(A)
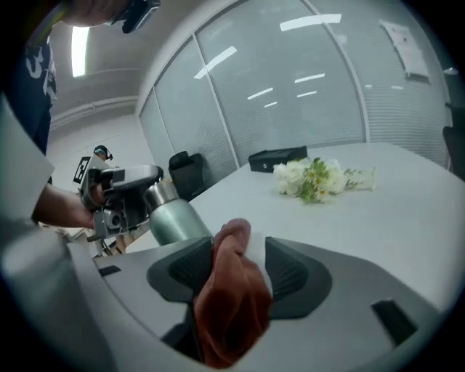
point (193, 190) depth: 1.25 m
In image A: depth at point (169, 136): 1.49 m
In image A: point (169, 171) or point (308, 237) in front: Point (308, 237)
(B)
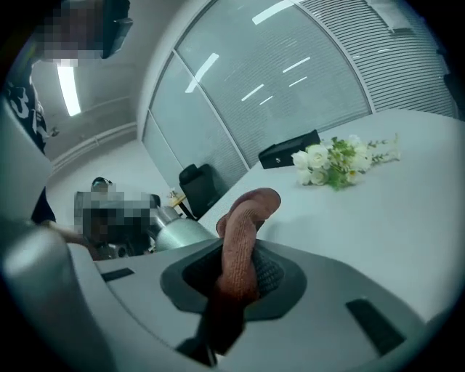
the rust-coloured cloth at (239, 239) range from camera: 0.08 m
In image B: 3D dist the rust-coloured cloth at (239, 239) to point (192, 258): 0.04 m
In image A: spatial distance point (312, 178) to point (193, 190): 1.24 m
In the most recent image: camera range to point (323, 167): 0.16 m
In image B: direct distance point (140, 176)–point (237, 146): 2.38 m
